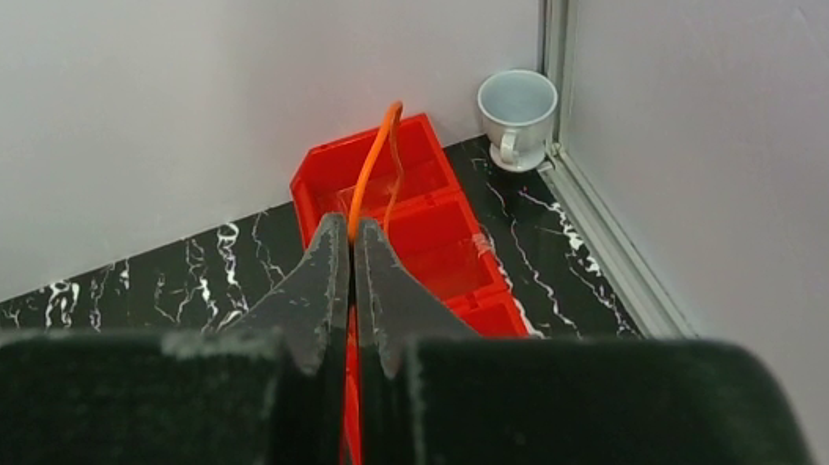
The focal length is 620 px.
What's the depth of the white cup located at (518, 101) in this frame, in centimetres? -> That's 70.6cm.
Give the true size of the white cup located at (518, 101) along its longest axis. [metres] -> Approximately 0.117m.
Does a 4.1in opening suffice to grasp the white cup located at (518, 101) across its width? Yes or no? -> yes
